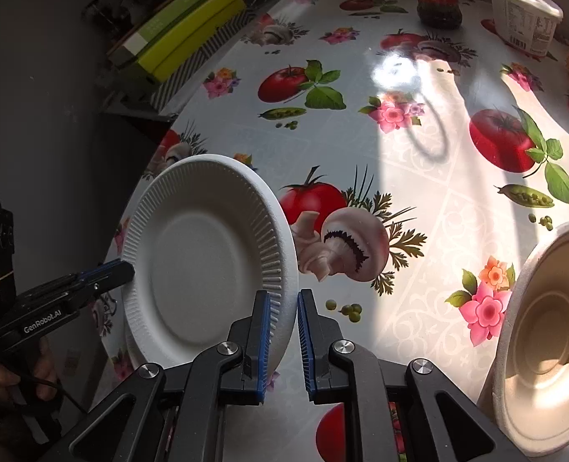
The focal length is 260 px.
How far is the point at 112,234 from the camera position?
98.5cm

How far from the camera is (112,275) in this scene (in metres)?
0.17

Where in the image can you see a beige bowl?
(551, 344)

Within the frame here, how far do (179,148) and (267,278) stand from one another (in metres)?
0.26

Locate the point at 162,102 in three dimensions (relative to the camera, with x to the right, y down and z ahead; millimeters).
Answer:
(-229, -243, 399)

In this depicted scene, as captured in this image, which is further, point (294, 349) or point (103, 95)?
point (103, 95)

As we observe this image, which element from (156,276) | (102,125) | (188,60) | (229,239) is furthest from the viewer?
(102,125)

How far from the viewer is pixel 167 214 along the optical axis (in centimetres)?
18.9

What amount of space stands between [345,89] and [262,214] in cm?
18.2

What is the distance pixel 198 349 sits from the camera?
156 millimetres

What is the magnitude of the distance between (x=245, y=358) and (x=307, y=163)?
0.18 metres

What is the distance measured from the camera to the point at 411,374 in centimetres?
6.3

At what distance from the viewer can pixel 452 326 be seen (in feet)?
0.42

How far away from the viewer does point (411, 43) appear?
0.724 ft

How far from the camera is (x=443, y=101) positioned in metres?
0.18

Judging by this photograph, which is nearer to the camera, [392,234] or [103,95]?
[392,234]

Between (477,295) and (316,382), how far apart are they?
0.425 feet

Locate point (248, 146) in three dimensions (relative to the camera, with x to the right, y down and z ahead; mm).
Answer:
(-37, -88, 256)
